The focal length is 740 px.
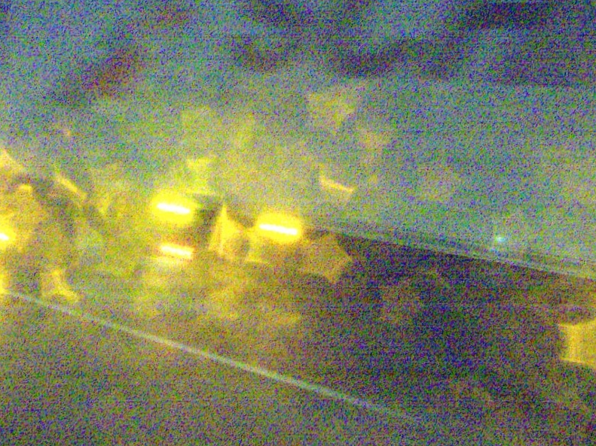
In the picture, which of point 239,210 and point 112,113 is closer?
point 239,210

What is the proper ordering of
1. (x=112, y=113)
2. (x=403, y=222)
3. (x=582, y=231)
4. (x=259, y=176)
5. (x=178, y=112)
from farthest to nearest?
(x=112, y=113), (x=178, y=112), (x=259, y=176), (x=403, y=222), (x=582, y=231)

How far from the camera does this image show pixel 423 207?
19.2 ft

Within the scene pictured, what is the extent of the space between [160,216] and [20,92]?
8.89ft

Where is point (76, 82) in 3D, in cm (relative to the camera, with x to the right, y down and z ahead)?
(-240, -147, 805)

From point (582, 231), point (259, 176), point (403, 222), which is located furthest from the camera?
point (259, 176)

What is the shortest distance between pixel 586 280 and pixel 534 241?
1.47ft

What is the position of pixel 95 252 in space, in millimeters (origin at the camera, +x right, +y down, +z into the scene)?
(-2112, 286, 7851)

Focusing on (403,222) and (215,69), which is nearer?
(403,222)

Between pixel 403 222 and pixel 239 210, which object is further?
pixel 239 210

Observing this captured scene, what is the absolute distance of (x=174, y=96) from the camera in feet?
23.9

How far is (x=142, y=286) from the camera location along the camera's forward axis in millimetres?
7321

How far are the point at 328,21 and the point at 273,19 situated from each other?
0.59 meters

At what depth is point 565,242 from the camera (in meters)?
5.28

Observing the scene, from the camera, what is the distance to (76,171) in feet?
26.3

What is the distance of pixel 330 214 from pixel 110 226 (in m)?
2.59

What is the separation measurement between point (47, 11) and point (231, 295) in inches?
170

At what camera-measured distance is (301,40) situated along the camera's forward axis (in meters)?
6.53

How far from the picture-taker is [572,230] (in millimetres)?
5257

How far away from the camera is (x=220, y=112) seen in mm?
6973

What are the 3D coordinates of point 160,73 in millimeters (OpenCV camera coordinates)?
(-1370, -1442, 7398)

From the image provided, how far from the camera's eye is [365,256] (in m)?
6.05

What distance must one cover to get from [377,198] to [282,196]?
93cm
